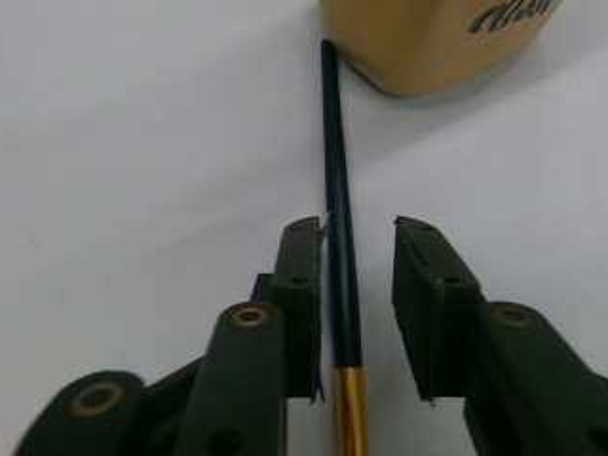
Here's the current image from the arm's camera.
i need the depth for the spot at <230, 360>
About 6.1cm
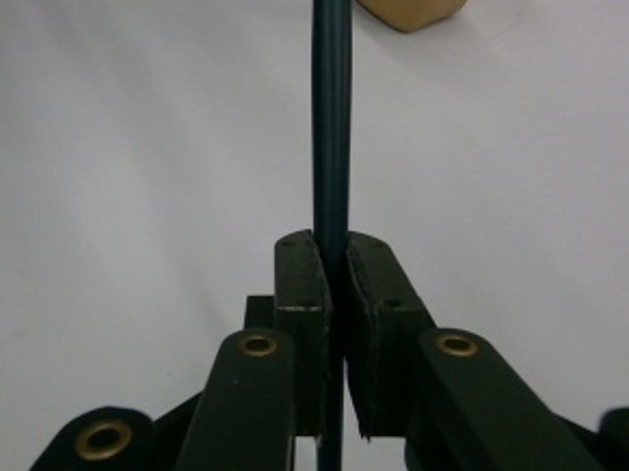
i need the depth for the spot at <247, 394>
About 5.7cm
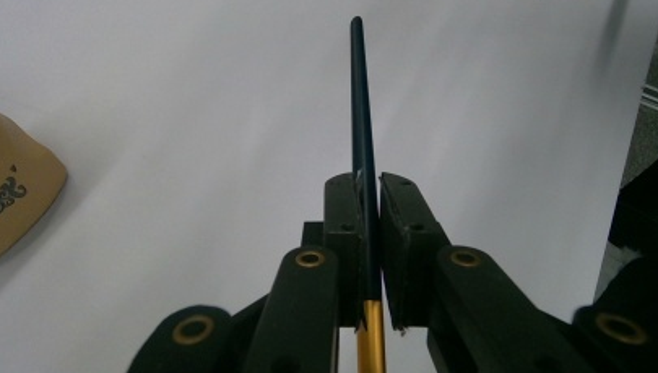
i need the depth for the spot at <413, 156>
About 23.0cm
